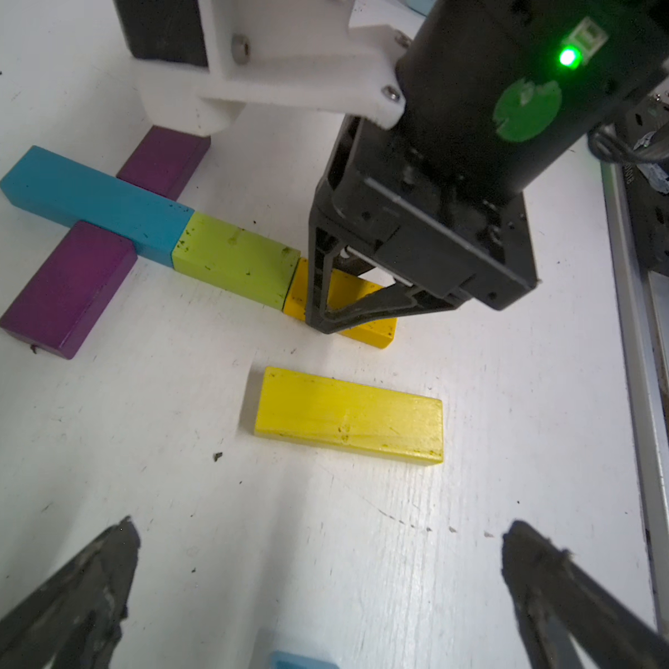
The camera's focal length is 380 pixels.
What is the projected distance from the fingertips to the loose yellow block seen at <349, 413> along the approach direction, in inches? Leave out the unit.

3.1

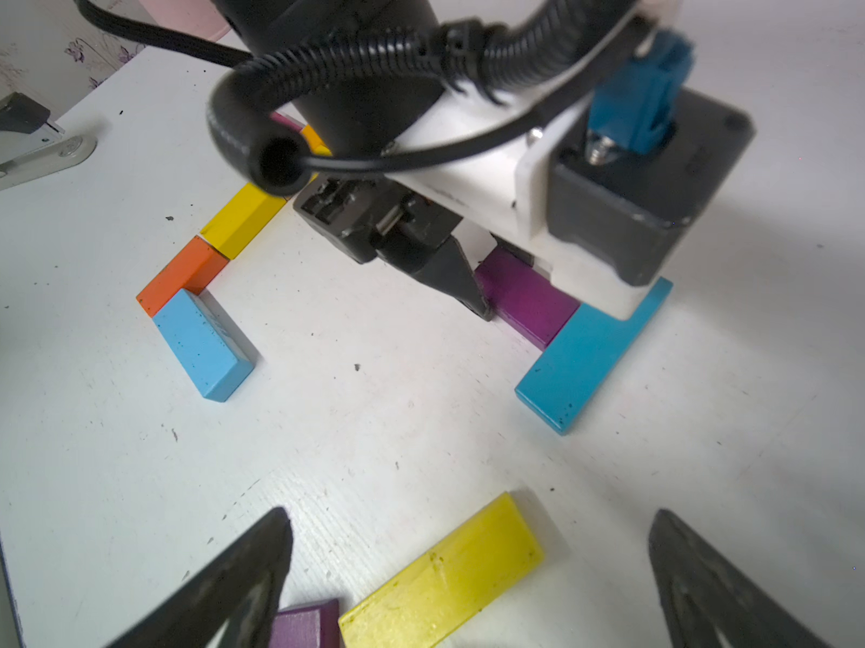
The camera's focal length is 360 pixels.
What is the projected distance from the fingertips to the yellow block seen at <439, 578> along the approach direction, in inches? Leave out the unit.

1.2

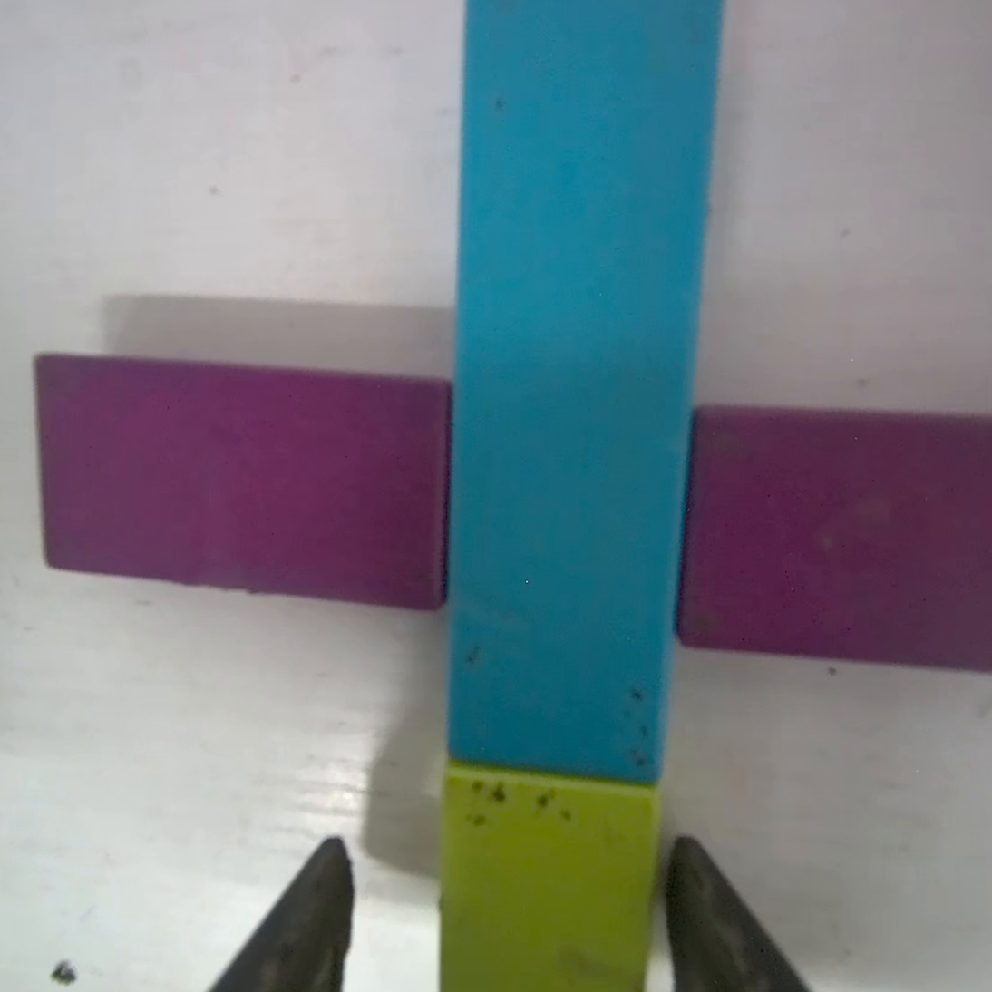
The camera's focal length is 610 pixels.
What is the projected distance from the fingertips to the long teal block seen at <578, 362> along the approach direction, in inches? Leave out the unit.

0.2

